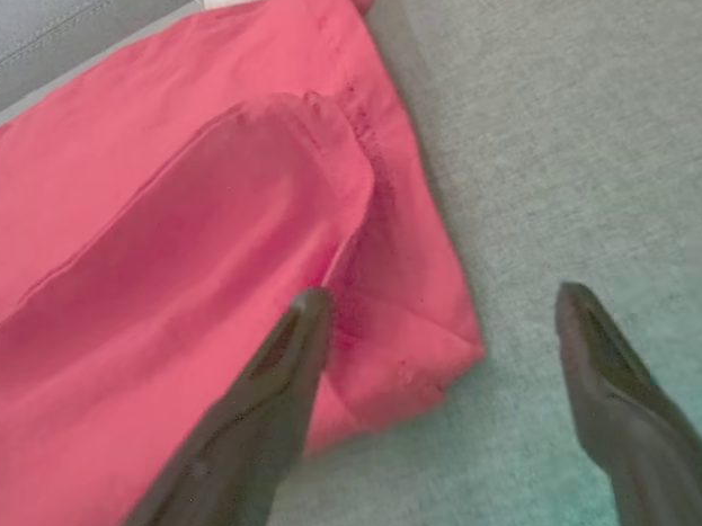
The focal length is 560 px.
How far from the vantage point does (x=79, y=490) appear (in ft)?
0.490

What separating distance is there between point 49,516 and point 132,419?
3.0cm

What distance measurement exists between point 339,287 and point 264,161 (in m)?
0.042

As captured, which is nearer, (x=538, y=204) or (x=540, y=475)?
(x=540, y=475)

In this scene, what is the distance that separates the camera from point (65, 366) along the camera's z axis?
17.3 cm

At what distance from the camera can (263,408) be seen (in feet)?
0.271

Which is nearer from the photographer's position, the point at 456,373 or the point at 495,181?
the point at 456,373

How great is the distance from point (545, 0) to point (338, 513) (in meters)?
0.174

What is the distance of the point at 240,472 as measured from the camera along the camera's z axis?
0.243 feet

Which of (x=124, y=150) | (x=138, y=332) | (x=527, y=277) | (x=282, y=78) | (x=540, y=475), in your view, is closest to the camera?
(x=540, y=475)

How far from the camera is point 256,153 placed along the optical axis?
153mm

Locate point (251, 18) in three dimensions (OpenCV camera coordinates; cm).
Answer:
(-4.3, -10.7, 25.0)

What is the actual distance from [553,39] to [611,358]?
5.02 inches

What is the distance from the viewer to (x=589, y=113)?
0.504 ft

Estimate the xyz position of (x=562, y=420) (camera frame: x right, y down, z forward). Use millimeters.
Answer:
(47, 36, 119)

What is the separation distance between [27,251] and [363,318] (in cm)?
14.7

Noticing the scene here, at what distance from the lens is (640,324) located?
4.76 inches

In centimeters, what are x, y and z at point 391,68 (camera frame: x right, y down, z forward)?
(1.5, -7.0, 19.8)

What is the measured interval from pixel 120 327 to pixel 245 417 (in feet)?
0.331

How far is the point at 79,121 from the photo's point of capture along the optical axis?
10.29 inches

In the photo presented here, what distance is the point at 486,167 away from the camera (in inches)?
6.27

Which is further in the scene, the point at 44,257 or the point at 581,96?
the point at 44,257

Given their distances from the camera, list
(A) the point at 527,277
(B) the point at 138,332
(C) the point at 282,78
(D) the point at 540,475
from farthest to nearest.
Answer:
(C) the point at 282,78, (B) the point at 138,332, (A) the point at 527,277, (D) the point at 540,475
